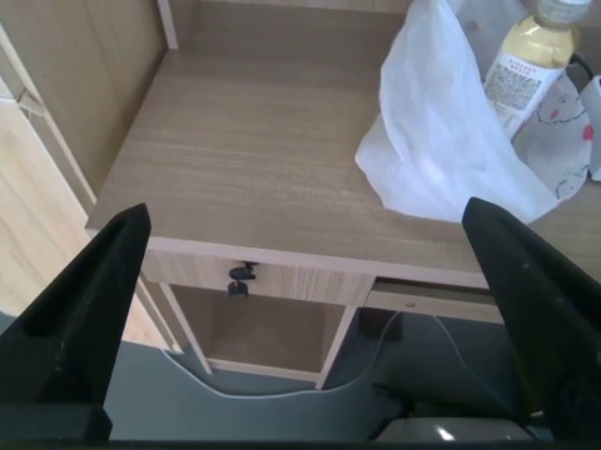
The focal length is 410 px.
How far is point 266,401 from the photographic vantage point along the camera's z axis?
987mm

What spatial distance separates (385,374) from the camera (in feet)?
3.407

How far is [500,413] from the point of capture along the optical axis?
1.018 m

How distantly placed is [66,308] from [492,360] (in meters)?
1.165

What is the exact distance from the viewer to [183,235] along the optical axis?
41.1 cm

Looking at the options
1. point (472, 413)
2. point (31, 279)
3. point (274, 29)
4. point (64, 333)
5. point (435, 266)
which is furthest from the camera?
point (472, 413)

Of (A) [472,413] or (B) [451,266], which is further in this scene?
(A) [472,413]

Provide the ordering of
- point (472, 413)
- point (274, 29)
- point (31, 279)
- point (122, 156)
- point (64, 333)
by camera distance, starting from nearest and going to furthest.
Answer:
point (64, 333)
point (122, 156)
point (274, 29)
point (31, 279)
point (472, 413)

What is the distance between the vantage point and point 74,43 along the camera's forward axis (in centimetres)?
40.5

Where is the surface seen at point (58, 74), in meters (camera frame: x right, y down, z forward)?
(-0.237, -0.148, 0.390)

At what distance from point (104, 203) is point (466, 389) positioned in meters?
0.955

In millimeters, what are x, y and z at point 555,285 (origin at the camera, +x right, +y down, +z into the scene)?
(58, 14, 98)

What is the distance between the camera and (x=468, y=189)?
393mm

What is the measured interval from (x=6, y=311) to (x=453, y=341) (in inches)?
44.33

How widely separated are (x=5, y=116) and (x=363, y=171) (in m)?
0.357

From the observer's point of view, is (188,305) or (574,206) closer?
(574,206)

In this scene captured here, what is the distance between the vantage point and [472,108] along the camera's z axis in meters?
0.386

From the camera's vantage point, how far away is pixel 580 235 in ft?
1.478

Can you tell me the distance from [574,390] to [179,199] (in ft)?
1.309

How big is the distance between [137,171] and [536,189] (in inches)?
15.54

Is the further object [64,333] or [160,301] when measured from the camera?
[160,301]

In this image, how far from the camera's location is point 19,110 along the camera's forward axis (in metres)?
0.364

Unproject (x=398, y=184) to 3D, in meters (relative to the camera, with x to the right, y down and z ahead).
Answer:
(0.096, -0.039, 0.416)
